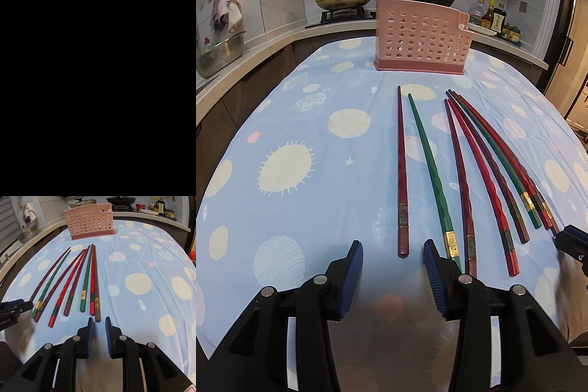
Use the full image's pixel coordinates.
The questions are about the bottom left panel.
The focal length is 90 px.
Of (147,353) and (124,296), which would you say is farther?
(124,296)

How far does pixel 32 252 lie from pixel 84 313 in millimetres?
679

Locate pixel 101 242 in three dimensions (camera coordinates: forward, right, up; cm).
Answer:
(28.0, 1.1, 17.2)

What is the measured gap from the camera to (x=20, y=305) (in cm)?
12.9

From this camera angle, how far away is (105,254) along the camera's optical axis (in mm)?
230

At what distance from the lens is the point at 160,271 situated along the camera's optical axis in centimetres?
17.0

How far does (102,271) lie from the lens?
19.1 centimetres

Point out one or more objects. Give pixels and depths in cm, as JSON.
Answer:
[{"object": "table", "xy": [143, 268], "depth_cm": 18.2}]

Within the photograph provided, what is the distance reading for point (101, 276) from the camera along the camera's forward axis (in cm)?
18.4

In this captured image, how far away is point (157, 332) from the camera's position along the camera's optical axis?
0.105 meters

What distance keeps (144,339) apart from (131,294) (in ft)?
0.248

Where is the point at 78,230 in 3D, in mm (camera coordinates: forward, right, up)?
(309, -77, 255)

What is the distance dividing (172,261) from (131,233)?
21.5 cm

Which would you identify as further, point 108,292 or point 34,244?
point 34,244

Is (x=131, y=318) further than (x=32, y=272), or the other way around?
(x=32, y=272)

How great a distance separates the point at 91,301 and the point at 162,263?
19.9 centimetres

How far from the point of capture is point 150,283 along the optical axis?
0.511 feet

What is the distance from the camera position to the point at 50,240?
25.91 inches
